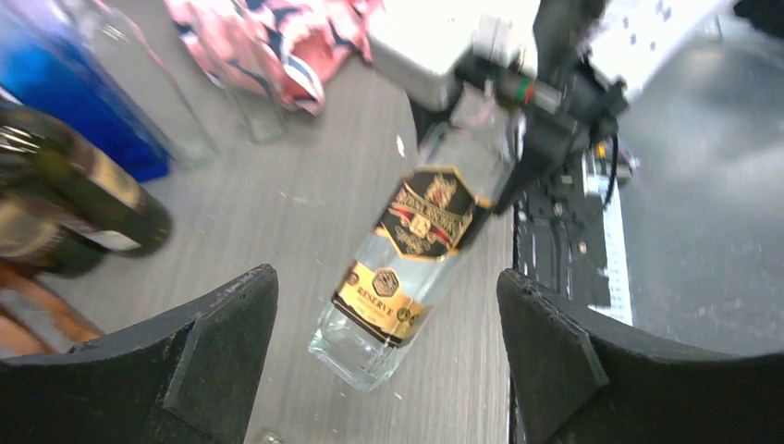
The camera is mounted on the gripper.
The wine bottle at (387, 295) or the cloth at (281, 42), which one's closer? Going with the wine bottle.
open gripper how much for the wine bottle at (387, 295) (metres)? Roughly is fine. Just about 0.06 m.
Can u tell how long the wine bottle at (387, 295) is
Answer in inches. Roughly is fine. I'd guess 8 in.
